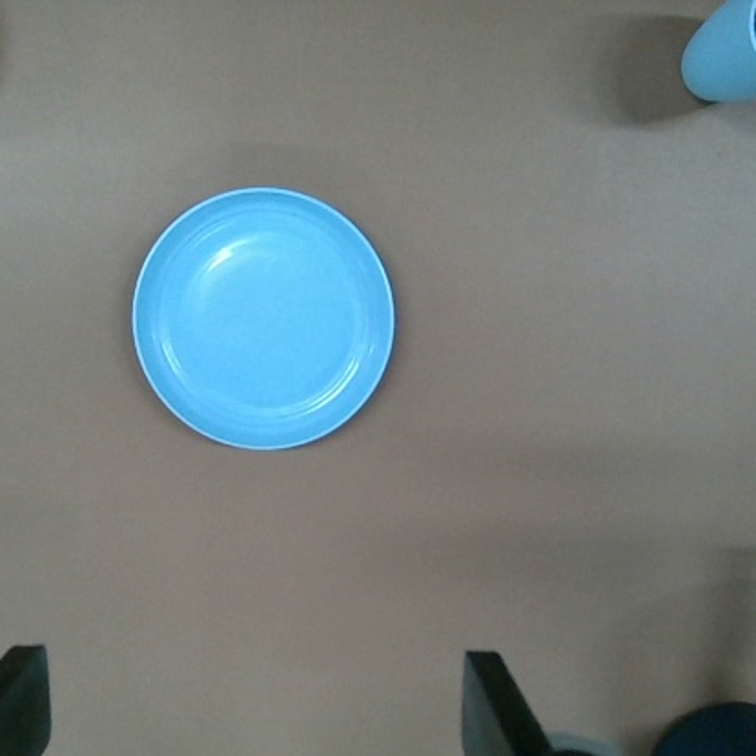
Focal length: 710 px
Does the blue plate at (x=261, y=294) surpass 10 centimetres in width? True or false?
true

